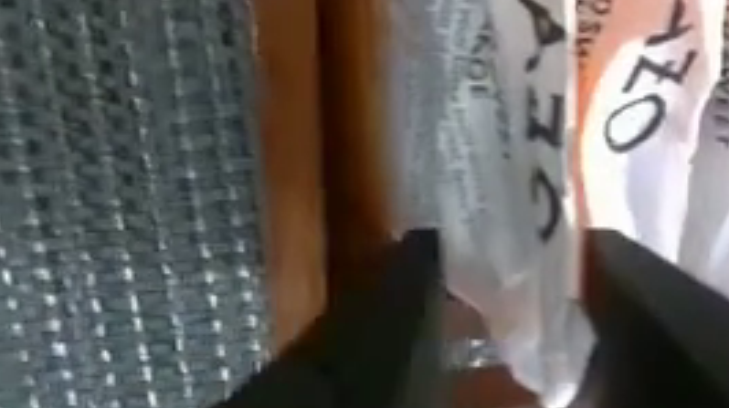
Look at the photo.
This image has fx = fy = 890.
Operator: Has the spot at (456, 313) got more than 8.2 cm of space between it and the camera? Write 1 for yes and 0 for no.
Robot: 1
Operator: Depth estimate for the spot at (552, 212), please. (in cm) Number only.
Robot: 9.4
Operator: What is the depth value of the spot at (165, 42) in cm? Number only.
Robot: 16.1
Operator: Does the spot at (305, 242) fall at a range of less than 6.1 cm from the camera? Write 1 for yes and 0 for no.
Robot: 0
Operator: How far from the camera would you say the spot at (716, 130) is in cm? Number only.
Robot: 10.7
Operator: 5 cm — is the spot at (319, 256) closer than that to the camera? Write 1 for yes and 0 for no.
Robot: 0
